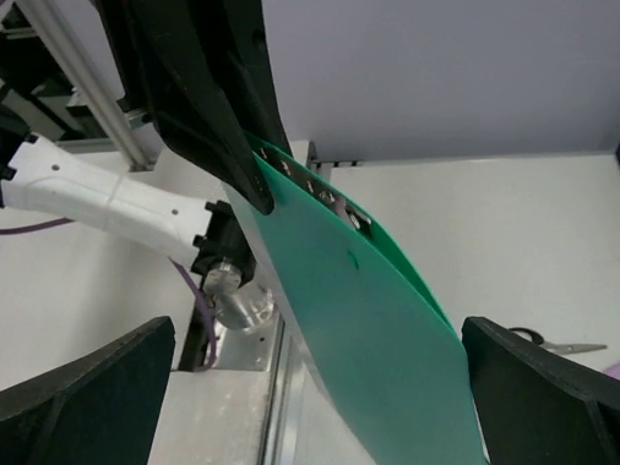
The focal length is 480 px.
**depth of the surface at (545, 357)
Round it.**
10 cm

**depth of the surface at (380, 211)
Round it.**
70 cm

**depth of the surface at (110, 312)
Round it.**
68 cm

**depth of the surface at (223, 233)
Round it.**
51 cm

